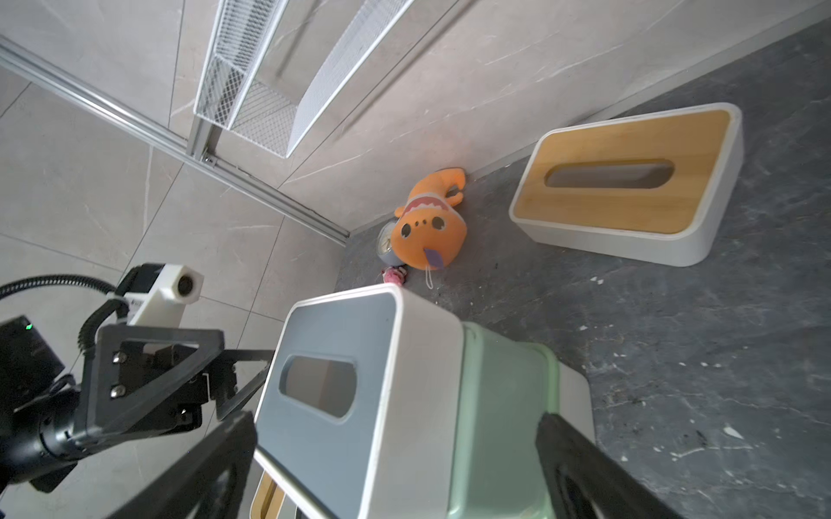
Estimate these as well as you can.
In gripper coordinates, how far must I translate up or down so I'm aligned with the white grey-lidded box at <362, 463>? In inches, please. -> Move 2.7 inches down.
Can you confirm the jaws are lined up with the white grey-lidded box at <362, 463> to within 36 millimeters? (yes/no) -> No.
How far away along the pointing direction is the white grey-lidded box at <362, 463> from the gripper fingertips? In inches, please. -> Estimated 1.1 inches.
